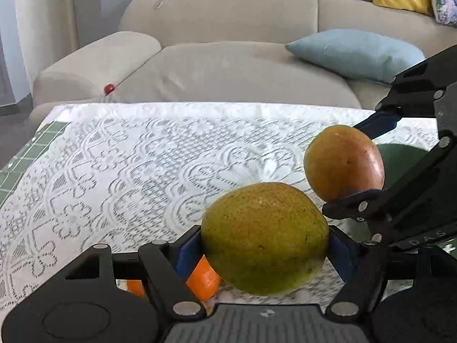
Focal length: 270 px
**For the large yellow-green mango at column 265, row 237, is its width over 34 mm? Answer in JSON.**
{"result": true}

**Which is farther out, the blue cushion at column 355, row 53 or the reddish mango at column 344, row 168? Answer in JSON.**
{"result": "blue cushion"}

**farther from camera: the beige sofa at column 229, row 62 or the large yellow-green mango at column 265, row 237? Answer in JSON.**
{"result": "beige sofa"}

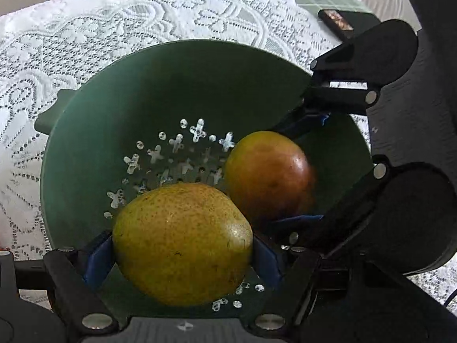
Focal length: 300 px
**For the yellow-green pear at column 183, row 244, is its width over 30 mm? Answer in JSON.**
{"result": true}

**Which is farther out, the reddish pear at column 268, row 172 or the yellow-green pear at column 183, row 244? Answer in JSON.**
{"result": "reddish pear"}

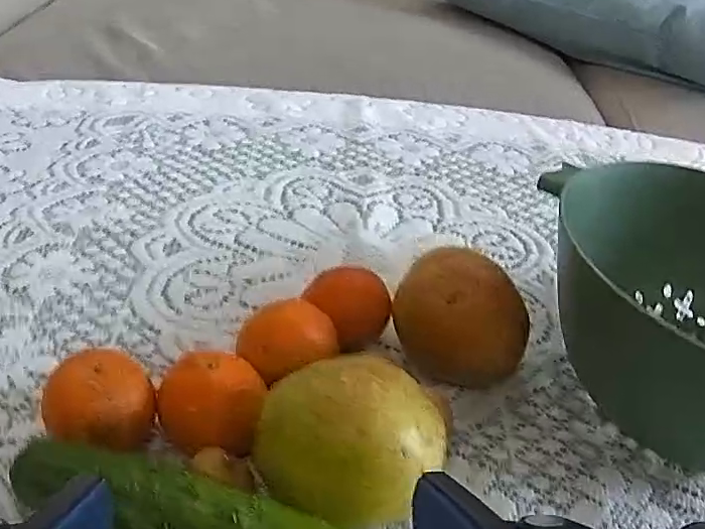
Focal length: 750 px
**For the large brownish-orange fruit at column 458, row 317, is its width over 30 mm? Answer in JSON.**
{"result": true}

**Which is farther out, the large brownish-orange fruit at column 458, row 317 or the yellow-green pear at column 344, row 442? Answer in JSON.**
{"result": "large brownish-orange fruit"}

